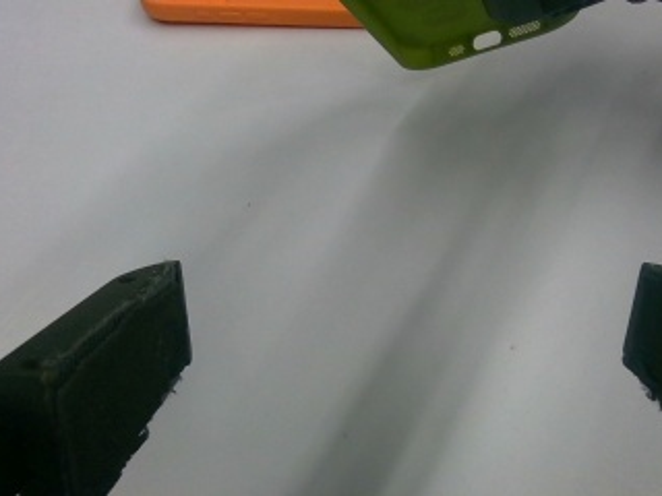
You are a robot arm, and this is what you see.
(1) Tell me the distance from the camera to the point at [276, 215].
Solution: Approximately 0.201 m.
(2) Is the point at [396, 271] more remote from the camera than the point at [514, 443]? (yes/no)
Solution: yes
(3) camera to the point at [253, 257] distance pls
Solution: 0.192 m.
